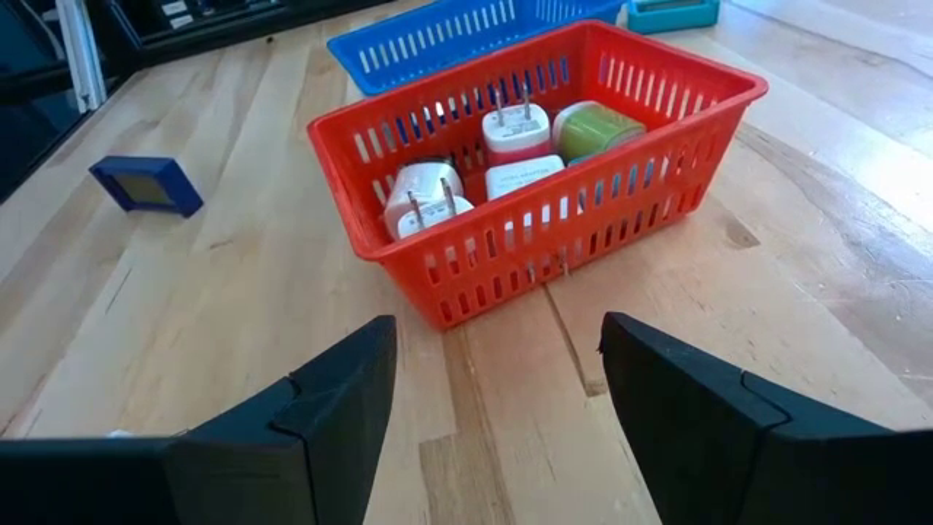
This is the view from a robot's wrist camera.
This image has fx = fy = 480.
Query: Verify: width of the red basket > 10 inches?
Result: No
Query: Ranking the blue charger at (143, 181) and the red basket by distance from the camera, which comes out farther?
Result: blue charger
